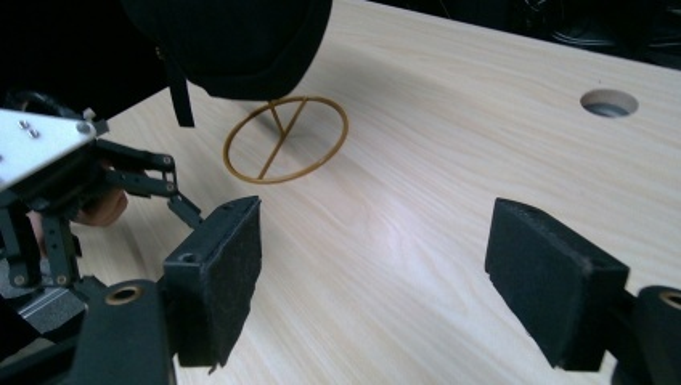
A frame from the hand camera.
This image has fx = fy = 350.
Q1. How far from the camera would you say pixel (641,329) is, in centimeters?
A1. 6.0 centimeters or so.

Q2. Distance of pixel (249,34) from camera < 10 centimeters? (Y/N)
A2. N

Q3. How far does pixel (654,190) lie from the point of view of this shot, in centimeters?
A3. It's about 27.9 centimeters away.

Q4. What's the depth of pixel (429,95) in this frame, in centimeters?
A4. Roughly 42.4 centimeters from the viewpoint.

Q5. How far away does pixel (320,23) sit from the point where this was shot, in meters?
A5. Somewhere near 0.287 meters.

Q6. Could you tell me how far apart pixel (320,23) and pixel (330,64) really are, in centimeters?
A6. Just about 24.7 centimeters.

